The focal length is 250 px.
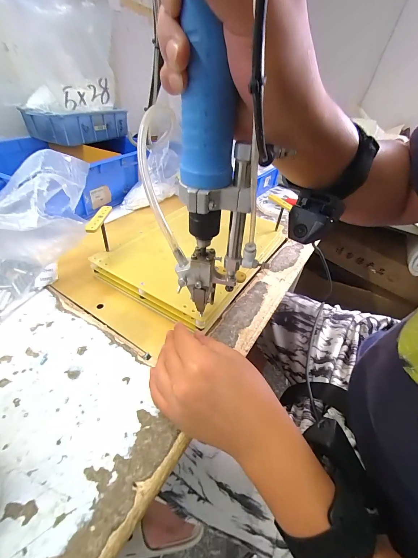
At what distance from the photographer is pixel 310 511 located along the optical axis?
17.6cm

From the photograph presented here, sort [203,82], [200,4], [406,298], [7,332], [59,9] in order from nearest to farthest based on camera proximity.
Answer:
1. [200,4]
2. [203,82]
3. [7,332]
4. [59,9]
5. [406,298]

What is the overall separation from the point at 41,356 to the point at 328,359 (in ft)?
1.345

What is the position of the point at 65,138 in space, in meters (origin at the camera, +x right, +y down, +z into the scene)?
(-0.300, -0.296, 0.522)

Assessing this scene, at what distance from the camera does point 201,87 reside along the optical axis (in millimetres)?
142

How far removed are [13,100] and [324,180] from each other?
656 mm

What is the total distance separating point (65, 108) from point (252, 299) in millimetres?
530

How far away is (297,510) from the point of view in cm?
17.9

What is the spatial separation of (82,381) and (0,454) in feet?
0.245

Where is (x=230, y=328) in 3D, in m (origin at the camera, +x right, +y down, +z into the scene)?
(0.028, 0.063, 0.320)

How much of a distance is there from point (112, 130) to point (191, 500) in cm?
72.4

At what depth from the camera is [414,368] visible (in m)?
0.238

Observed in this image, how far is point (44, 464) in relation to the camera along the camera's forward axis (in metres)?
0.197

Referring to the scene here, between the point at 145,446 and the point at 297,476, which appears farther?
the point at 145,446

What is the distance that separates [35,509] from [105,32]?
81.0cm

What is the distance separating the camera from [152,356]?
28.2cm

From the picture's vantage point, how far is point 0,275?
352 mm

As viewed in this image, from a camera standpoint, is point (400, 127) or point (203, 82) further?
point (400, 127)

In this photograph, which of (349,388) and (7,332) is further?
(349,388)

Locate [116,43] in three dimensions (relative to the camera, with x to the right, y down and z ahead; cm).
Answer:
(-22.2, -56.1, 59.4)

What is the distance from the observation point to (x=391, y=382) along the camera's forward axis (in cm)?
26.5

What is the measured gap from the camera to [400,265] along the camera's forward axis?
0.880 m

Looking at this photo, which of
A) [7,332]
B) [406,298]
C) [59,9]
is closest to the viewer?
[7,332]
